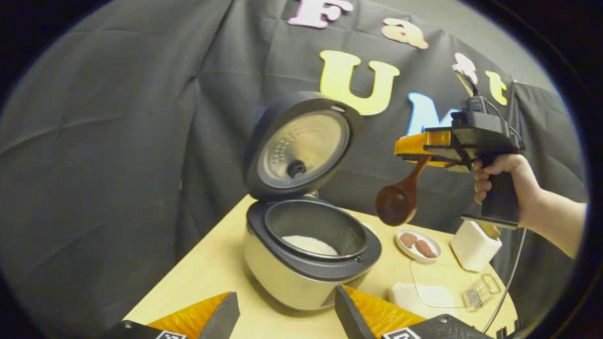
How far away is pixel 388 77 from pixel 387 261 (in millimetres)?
861

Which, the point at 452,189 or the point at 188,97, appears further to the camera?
the point at 452,189

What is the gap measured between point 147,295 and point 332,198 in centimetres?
83.6

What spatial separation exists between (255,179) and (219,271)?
24.4cm

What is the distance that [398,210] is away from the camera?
353 millimetres

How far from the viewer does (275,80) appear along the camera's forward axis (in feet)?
2.705

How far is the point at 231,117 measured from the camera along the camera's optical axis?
0.836 m

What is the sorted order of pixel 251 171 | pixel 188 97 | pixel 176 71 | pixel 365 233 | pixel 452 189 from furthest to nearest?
pixel 452 189 → pixel 188 97 → pixel 176 71 → pixel 365 233 → pixel 251 171

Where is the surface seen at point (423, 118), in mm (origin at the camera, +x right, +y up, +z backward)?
(582, 298, -819)

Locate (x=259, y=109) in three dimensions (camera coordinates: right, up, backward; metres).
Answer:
(-0.179, 0.308, -0.848)

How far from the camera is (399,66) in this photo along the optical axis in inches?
30.47

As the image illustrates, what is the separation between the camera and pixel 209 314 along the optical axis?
0.275ft

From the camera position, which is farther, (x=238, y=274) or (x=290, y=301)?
(x=238, y=274)

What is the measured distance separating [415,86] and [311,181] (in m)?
0.786

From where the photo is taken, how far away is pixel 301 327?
26.1cm

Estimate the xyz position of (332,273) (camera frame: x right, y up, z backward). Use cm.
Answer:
(5.0, -17.5, -26.4)

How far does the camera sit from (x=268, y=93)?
0.838 meters

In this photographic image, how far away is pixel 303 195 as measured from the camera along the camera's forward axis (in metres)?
0.511

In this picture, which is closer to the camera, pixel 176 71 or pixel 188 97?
pixel 176 71

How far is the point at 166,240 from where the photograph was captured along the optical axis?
2.307 feet

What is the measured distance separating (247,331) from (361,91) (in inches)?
38.94

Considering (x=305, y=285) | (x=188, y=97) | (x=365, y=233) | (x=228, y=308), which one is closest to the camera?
(x=228, y=308)

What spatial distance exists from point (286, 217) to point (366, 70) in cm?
80.5
